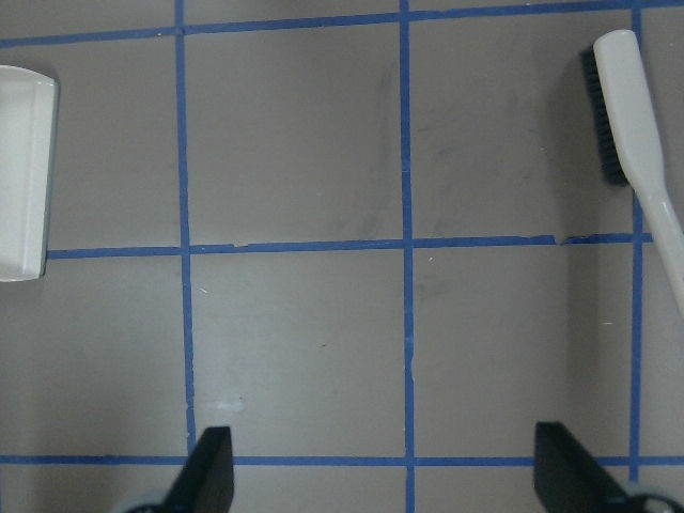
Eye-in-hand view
Estimate the camera's range to the point at x=662, y=100.
=> Approx. 506 millimetres
Looking at this photo, what's the depth of the point at x=221, y=211?
=> Approx. 543 millimetres
Along the viewing direction, how far away is the point at x=578, y=215?
=> Approx. 517 millimetres
Please report the distance between the lens and the point at x=436, y=413.
=> Approx. 537 millimetres
Let me know whether the point at x=449, y=148 is farther from the camera than 1000 millimetres.
=> No
Tell me the distance from the viewpoint to the point at x=1, y=233.
=> Approx. 554 millimetres
